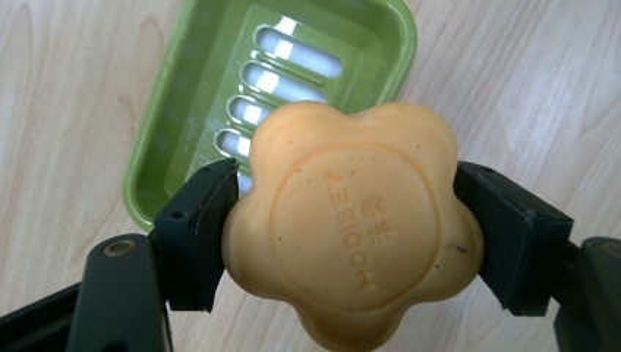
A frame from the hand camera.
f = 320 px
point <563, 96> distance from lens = 156 millimetres
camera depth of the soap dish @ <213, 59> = 144 millimetres
